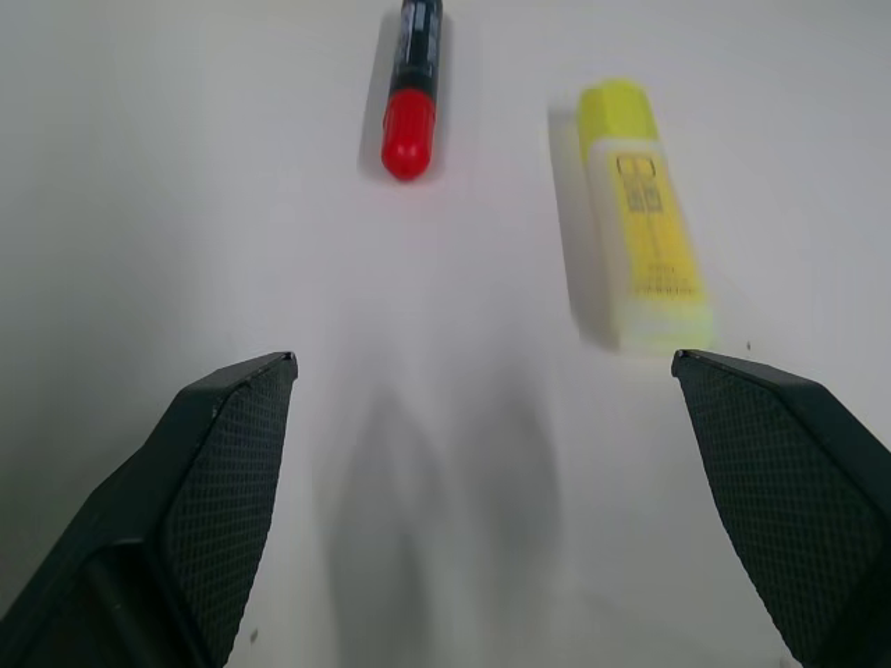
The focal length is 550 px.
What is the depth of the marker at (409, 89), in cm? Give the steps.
True size ≈ 1.7 cm
Edges: (389, 88), (436, 91)
Size in the image = √((436 - 389)² + (91 - 88)²) = 47 px
Distance from the camera = focal length × true size / size in the image = 550 × 1.7 / 47 = 19.9 cm
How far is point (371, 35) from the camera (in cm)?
25.4
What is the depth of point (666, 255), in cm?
15.8
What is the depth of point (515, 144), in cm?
21.9
